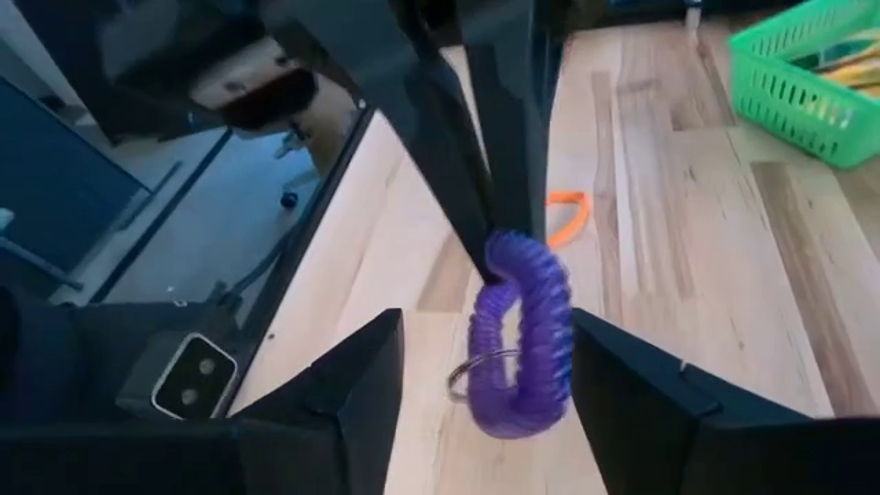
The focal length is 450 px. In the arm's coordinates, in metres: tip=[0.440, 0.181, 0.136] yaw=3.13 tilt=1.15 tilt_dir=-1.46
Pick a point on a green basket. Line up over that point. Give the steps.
Green basket: pixel (814, 112)
Going straight down, the gripper lands at: (491, 323)
Error right in the picture ~ 0.199 m
Error up in the picture ~ 0.191 m
Picture right, in the arm's axes = (cos(yaw), sin(yaw)) = (cos(3.13), sin(3.13)) = (-1.000, 0.012)
Picture up, in the arm's axes = (-sin(yaw), cos(yaw)) = (-0.012, -1.000)
Move = error right * picture right + error up * picture up = 0.199 * (-1.000, 0.012) + 0.191 * (-0.012, -1.000) = (-0.201, -0.189) m
Goal = tip + move = (0.440, 0.181) + (-0.201, -0.189) = (0.239, -0.008) m
Distance to move = sqrt((-0.201)**2 + (-0.189)**2) = 0.276 m
Lined up before the move (within 0.02 m)? 0.276 >= 0.02, so no
